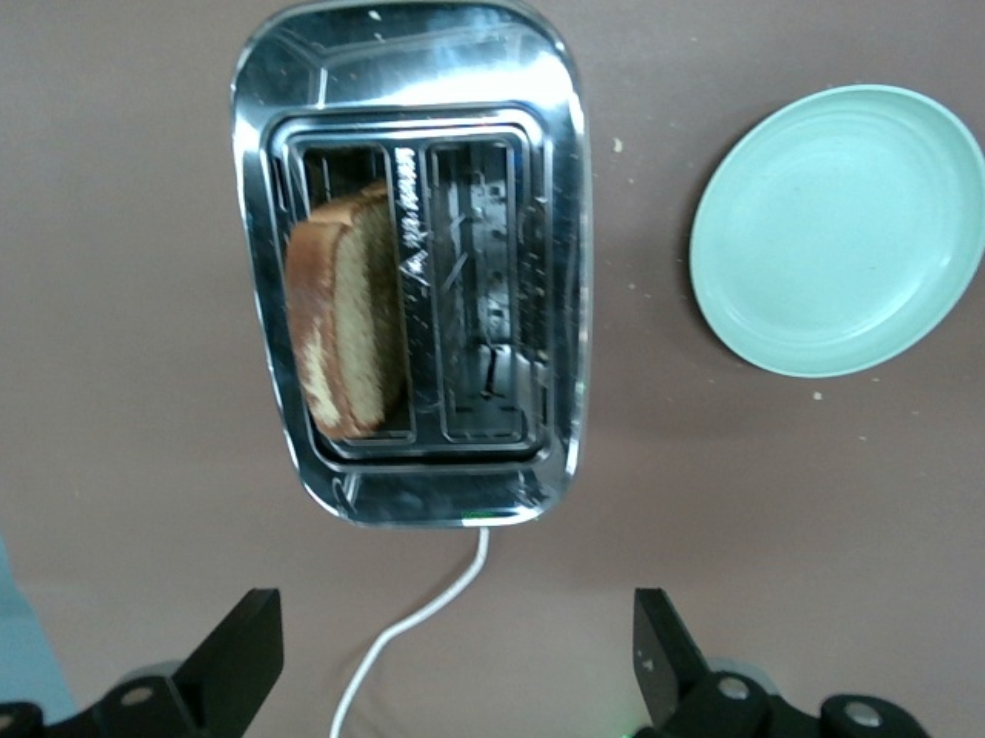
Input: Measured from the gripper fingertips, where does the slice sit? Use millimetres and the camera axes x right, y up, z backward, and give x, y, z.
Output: -53, 102, -82
